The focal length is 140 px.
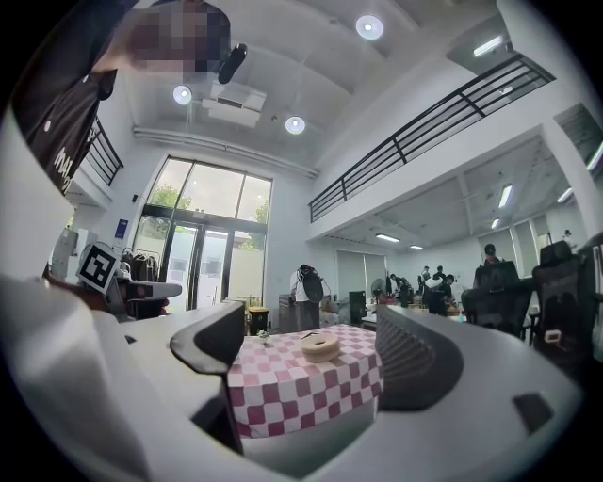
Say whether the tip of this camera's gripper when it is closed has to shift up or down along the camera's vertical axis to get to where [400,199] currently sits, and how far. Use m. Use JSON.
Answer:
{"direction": "up", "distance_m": 0.661}

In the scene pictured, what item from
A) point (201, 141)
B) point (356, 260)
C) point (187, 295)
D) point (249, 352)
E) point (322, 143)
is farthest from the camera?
point (356, 260)

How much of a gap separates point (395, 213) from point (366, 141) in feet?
5.968

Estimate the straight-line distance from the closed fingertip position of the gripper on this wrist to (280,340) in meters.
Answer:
1.013

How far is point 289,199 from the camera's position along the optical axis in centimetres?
439.4

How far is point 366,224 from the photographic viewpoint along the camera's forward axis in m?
3.568

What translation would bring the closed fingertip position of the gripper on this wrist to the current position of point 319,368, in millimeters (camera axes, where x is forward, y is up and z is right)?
(404, -553, 68)

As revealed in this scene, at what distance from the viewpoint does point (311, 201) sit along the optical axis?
14.618 ft

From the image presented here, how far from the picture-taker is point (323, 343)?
0.660 metres

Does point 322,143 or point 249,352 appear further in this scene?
point 322,143

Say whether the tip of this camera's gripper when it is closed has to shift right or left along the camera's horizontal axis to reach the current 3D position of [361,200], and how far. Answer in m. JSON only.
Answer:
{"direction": "right", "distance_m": 1.049}

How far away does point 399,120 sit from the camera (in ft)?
6.627

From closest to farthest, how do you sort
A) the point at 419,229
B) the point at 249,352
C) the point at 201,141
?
1. the point at 249,352
2. the point at 201,141
3. the point at 419,229

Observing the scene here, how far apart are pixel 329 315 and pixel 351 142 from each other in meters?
4.439

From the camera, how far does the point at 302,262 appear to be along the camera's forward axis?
402.9 cm

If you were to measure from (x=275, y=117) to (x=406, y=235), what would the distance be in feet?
18.543

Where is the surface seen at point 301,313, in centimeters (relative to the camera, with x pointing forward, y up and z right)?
(216.7, -127.4, -9.1)

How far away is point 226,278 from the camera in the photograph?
10.436ft

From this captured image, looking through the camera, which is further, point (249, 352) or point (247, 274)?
point (247, 274)

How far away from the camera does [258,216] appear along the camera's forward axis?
4.001 meters

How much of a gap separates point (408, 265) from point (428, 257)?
97.2 cm

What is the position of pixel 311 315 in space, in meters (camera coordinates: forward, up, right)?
(2.155, -1.302, 0.080)

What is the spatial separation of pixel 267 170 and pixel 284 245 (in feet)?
8.010

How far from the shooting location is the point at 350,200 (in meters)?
2.819

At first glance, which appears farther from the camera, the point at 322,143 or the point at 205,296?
the point at 322,143

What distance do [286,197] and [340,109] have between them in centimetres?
319.6

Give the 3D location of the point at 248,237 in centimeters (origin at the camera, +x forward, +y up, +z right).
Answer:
(371.9, -2.2, -159.7)
